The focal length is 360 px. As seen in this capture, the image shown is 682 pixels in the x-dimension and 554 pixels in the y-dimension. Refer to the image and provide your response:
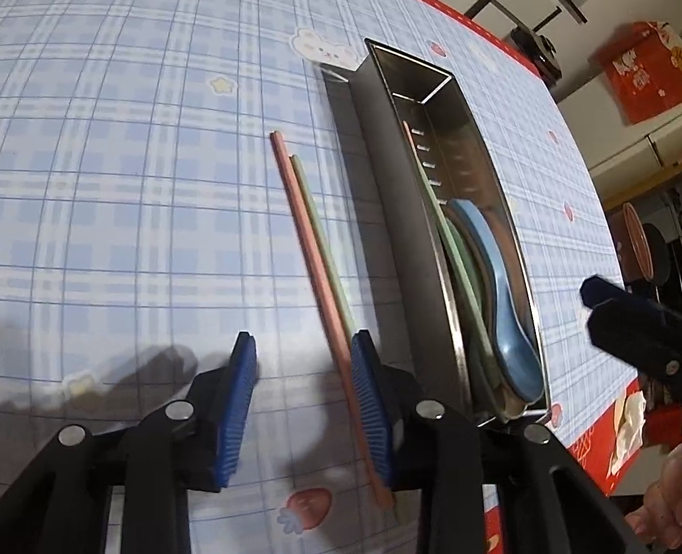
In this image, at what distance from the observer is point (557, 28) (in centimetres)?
119.8

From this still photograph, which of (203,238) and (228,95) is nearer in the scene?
(203,238)

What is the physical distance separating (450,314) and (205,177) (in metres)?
0.15

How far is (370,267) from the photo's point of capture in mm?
214

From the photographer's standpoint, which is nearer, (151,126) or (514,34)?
(151,126)

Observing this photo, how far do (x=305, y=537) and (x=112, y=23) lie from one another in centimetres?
33.6

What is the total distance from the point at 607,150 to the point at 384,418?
6.421 feet

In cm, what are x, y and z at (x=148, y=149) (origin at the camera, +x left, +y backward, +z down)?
(10.0, -16.1, -6.6)

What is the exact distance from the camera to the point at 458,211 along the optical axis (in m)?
0.24

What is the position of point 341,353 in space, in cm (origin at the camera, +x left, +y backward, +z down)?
(-0.1, -18.5, 4.0)

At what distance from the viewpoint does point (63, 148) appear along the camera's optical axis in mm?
136

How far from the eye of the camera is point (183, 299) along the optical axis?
0.15 metres

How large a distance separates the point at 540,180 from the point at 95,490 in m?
0.48

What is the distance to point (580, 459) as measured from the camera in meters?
0.30

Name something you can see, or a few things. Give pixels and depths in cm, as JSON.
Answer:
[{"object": "blue spoon", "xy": [498, 289], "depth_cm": 21.9}, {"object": "metal tray", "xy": [399, 207], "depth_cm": 21.5}, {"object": "green chopstick", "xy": [322, 242], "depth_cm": 19.7}, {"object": "desk", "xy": [70, 172], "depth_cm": 13.6}]

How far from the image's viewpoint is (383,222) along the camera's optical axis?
230mm

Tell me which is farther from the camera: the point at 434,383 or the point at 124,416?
the point at 434,383

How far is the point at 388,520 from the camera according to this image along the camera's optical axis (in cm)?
17.4
